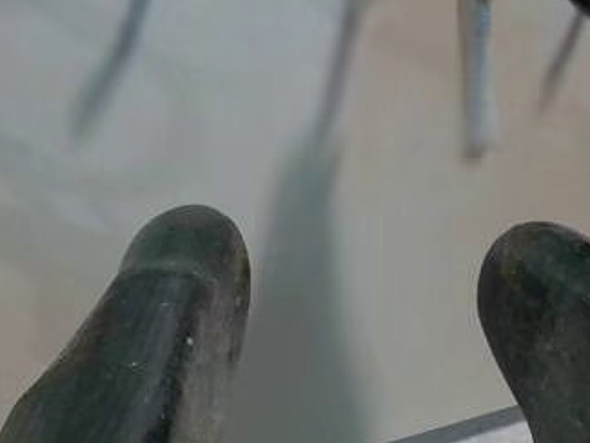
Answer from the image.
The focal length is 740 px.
**If I'm looking through this camera, how far away is the spot at column 117, row 111, in centimetres?**
It's about 16.2 centimetres away.

**What distance is there between the spot at column 218, row 106 and the spot at column 117, row 111, in centimetres?**
Somewhere around 2.3 centimetres.

**Say which is more distant from the camera: the spot at column 291, row 180 or the spot at column 97, row 77.**
It would be the spot at column 291, row 180.

